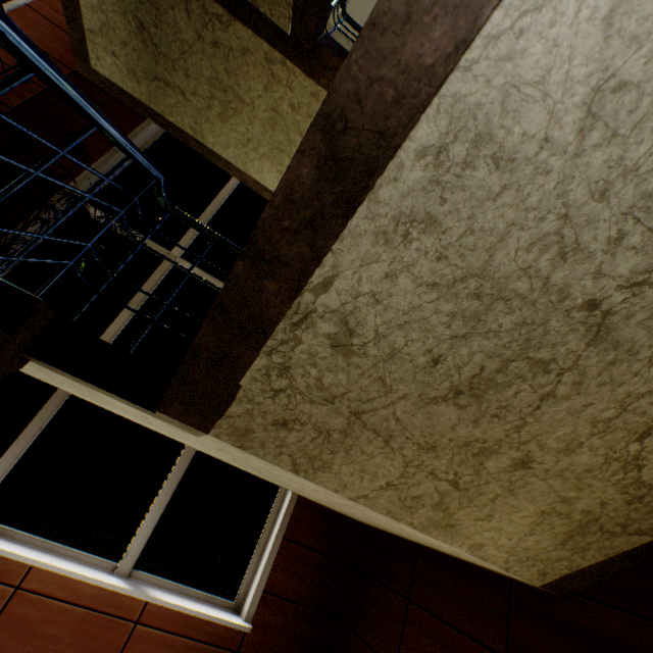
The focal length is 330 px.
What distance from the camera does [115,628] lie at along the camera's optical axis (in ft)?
9.30

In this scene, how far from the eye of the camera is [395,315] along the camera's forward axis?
1129 mm

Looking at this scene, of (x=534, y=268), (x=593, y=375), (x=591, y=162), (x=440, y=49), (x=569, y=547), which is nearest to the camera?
(x=440, y=49)

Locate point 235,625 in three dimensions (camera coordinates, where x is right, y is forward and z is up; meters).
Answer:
(-0.87, 3.11, -2.85)

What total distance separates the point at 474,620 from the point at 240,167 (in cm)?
551

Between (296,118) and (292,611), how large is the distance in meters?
5.43

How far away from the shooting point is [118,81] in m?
4.21

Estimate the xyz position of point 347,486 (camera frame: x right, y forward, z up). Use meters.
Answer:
(0.10, 1.63, -0.80)

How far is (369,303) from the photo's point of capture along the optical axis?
111cm

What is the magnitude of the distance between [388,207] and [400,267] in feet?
0.63

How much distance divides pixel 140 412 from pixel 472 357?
182 cm

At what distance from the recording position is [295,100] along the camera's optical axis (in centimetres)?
362

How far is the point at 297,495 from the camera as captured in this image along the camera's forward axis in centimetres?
381

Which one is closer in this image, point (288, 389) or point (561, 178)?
point (561, 178)

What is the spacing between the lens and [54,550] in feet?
9.64

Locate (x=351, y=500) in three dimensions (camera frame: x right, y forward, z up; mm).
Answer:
(129, 1689, -900)

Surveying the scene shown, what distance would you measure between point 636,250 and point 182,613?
4241 mm

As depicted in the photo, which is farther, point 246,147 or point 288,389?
point 246,147

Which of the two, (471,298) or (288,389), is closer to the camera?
(471,298)

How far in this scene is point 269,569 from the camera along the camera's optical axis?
345 centimetres

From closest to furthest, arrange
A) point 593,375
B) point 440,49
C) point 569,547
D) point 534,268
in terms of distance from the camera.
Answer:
1. point 440,49
2. point 534,268
3. point 593,375
4. point 569,547

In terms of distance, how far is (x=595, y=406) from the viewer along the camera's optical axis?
128cm

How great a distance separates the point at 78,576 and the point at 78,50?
5.78m
